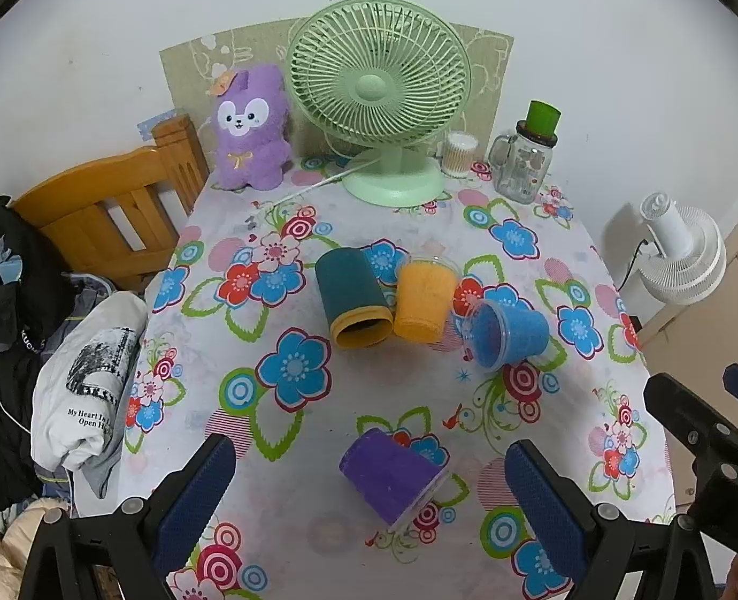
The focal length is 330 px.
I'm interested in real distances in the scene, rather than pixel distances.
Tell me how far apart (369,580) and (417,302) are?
0.936 feet

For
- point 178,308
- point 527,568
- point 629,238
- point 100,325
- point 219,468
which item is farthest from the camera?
point 629,238

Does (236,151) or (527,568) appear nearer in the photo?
(527,568)

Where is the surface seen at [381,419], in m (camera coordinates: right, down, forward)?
(0.012, 0.122, 0.319)

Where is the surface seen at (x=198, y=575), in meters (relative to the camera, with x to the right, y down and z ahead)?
(-0.176, 0.269, 0.209)

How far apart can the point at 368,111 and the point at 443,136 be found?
0.935 ft

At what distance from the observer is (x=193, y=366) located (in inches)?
13.70

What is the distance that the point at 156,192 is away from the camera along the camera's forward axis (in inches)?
23.54

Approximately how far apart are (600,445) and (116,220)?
1.048 m

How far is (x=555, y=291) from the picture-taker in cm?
42.4

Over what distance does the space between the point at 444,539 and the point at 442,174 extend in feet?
1.883

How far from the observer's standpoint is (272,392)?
1.096ft

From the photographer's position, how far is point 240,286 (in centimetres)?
41.8

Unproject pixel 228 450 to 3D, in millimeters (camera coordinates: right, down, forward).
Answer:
(-49, 51, 97)

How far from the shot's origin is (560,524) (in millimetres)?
60

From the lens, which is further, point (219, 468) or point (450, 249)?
point (450, 249)

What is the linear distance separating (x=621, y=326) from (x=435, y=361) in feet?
1.038

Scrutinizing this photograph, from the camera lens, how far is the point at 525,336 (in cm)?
31.5

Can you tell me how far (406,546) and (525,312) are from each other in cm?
27.2

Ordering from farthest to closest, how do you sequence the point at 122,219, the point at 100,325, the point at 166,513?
the point at 122,219 → the point at 100,325 → the point at 166,513

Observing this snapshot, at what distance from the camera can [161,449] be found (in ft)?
0.938

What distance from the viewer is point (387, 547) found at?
0.243 meters

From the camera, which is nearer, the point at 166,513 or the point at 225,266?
the point at 166,513
